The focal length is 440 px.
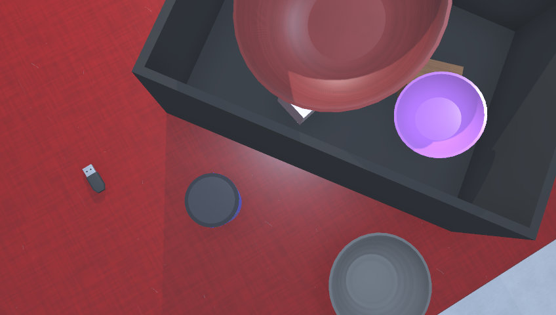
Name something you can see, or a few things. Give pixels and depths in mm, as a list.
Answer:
- bowl [379, 277]: 555 mm
- plug [94, 179]: 543 mm
- can [212, 200]: 425 mm

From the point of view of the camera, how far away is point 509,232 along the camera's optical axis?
16.47 inches

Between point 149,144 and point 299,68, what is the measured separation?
22.6cm

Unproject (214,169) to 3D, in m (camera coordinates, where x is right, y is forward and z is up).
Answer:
(-0.082, 0.562, -0.016)

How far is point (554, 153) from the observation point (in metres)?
0.41

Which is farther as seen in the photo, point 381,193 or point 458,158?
point 458,158

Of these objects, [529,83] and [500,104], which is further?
[500,104]

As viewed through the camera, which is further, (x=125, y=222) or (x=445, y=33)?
(x=445, y=33)

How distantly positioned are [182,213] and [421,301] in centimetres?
31.1

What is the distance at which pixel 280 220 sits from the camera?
560 mm

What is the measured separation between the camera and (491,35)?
60.6cm

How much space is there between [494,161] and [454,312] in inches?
42.69

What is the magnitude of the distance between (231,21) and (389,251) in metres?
0.36

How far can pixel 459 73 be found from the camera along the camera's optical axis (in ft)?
1.83

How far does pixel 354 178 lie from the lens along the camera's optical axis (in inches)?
18.60

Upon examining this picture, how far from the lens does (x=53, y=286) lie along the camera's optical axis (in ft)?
1.75

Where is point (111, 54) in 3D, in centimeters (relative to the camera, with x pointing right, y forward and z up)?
(-21.7, 57.2, 13.3)

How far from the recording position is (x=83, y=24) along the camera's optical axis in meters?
0.57
